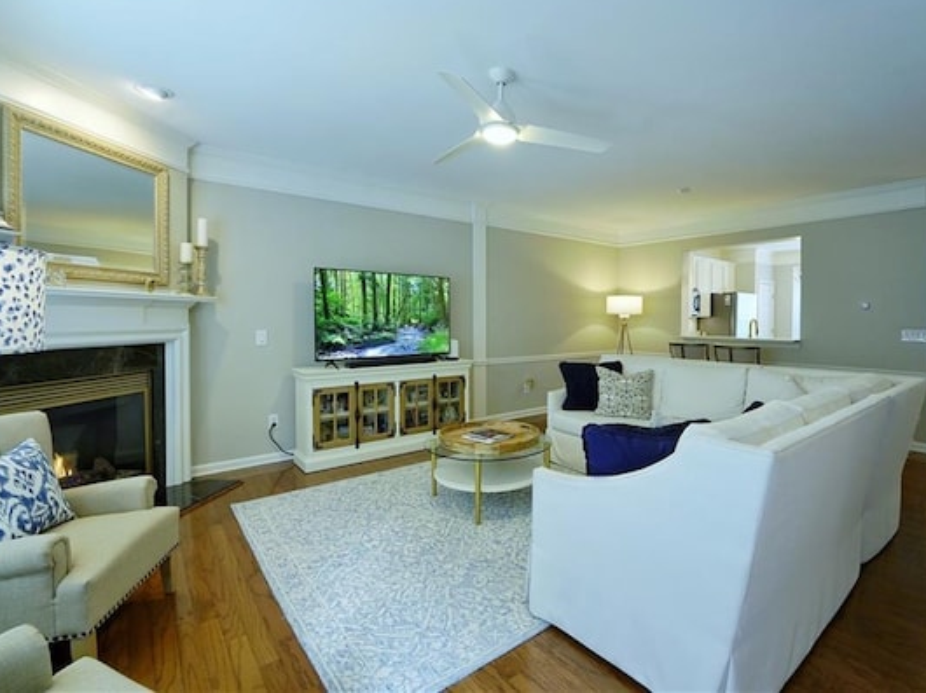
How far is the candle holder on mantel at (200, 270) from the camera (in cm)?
358.2
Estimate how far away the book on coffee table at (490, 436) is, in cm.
328.9
